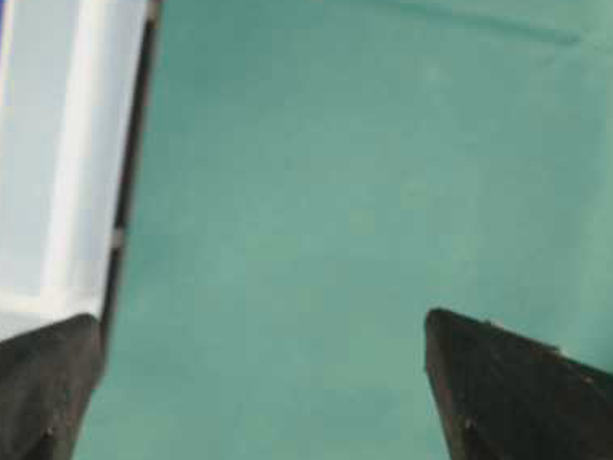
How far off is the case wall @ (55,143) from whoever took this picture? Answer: Close to 21.5 centimetres.
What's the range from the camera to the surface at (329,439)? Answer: 39.7 centimetres or so.
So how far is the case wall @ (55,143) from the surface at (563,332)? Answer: About 23.7 centimetres apart.
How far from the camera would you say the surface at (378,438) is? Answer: 39.7 centimetres or so.
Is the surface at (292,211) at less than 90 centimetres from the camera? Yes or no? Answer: yes
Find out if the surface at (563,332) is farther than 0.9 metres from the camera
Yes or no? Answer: no
